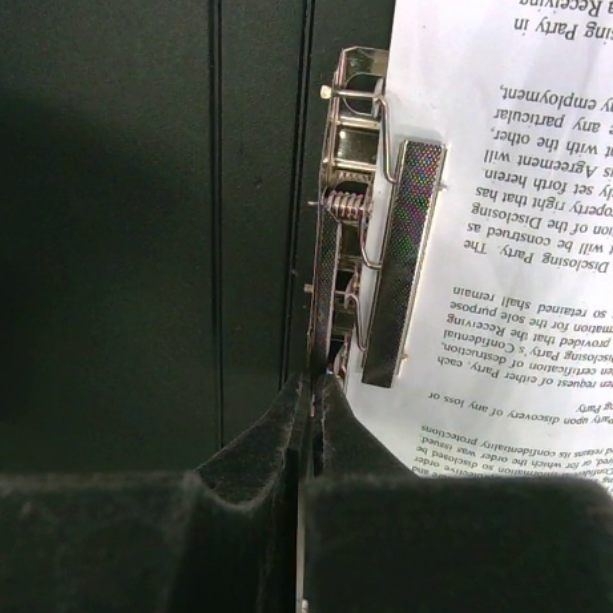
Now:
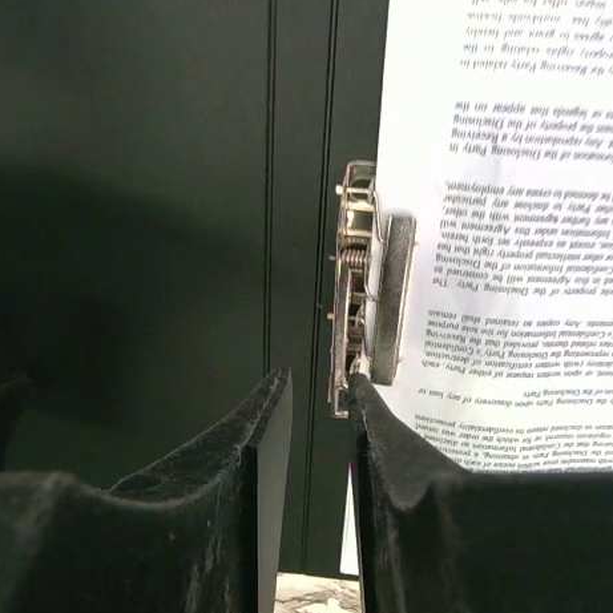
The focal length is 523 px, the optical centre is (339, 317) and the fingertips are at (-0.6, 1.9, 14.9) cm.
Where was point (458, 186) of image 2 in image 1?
[520, 94]
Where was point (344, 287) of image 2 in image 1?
[329, 247]
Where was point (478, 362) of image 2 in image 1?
[519, 363]
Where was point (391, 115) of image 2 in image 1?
out of view
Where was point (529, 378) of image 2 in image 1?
[589, 388]
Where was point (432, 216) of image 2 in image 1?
[473, 142]
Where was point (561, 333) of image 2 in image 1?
out of view
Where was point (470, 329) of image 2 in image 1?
[513, 317]
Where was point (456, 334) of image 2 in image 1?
[492, 323]
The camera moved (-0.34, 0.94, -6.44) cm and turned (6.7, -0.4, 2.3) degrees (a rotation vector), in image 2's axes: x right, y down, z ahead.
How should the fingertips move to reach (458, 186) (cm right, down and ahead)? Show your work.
Same point in image 1: (520, 94)
Lens distortion: small
Without the rotation = (520, 94) rotated by (-6.7, 0.4, -2.3) degrees = (509, 156)
Parallax in x = 509 - 458 = 51 px
Pixels from centre = 509 - 339 = 170 px
Depth = (focal length * move right - pixels from centre * move ahead) / parallax = (523 * (-0.34) - 170 * (-6.44)) / 51 = (-177.82 - (-1094.8)) / 51 = 916.98 / 51 = 18.0 cm
Right of the camera = (x - centre x) * depth / focal length = (458 - 339) * 18.0 / 523 = 4.1 cm
Down from the camera = (y - centre y) * depth / focal length = (186 - 317) * 18.0 / 523 = -4.5 cm
Offset = (right, down, depth) - fingertips = (4.1, -4.5, 18.0) - (-0.6, 1.9, 14.9) = (4.7, -6.4, 3.1) cm
Would the fingertips close on that exact spot? no
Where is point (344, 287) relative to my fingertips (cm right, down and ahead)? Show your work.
Same point in image 1: (329, 247)
Lens distortion: small
Without the rotation = (329, 247) rotated by (-6.7, 0.4, -2.3) degrees = (331, 309)
Parallax in y = 309 - 287 = 22 px
Pixels from centre = 309 - 317 = -8 px
Depth = (focal length * move down - pixels from centre * move ahead) / parallax = (523 * 0.94 - (-8) * (-6.44)) / 22 = (491.62 - 51.52) / 22 = 440.1 / 22 = 20.0 cm
Right of the camera = (x - centre x) * depth / focal length = (344 - 339) * 20.0 / 523 = 0.2 cm
Down from the camera = (y - centre y) * depth / focal length = (287 - 317) * 20.0 / 523 = -1.1 cm
Offset = (right, down, depth) - fingertips = (0.2, -1.1, 20.0) - (-0.6, 1.9, 14.9) = (0.8, -3.0, 5.1) cm
Would the fingertips close on that exact spot? no
